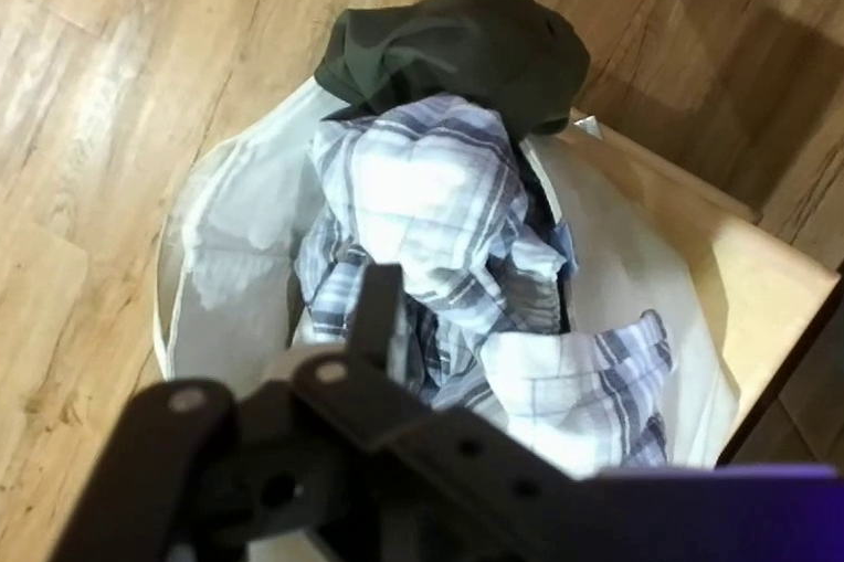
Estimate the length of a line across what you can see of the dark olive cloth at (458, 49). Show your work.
True span ≈ 15.5 cm
Edges: (333, 27), (587, 73)
Span in the image = √((587 - 333)² + (73 - 27)²) = 258 px
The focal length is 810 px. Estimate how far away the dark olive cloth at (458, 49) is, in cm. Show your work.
Distance from the camera = focal length · true span / span in the image = 810 · 15.5 / 258 = 48.7 cm
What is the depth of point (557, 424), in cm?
39.6
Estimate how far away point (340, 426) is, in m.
0.104
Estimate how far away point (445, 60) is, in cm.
44.3
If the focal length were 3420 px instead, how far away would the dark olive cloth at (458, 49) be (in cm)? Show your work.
Distance from the camera = focal length · true span / span in the image = 3420 · 15.5 / 258 = 205.5 cm
